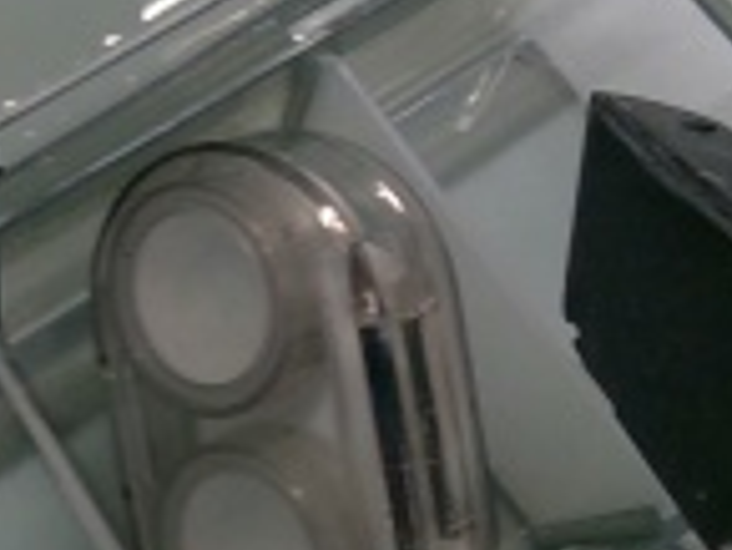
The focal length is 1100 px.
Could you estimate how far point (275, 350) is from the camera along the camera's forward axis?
0.364 feet

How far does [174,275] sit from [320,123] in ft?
0.076

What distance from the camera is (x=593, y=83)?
16.8 centimetres

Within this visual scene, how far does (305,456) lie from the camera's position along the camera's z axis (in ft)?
0.368

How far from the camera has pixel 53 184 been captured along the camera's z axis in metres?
0.122

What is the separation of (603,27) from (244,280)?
0.241ft

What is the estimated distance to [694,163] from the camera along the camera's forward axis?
0.256ft

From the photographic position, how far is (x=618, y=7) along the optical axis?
151mm

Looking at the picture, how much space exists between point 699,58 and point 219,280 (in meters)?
0.071

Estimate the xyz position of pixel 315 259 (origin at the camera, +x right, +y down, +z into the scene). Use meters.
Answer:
(-0.005, -0.002, 0.109)

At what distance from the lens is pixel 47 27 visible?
149mm

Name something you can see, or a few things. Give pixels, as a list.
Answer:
- small clear oblong case [285, 411]

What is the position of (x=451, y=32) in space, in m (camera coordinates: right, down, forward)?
(0.012, -0.035, 0.160)

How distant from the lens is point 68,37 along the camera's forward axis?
0.149m
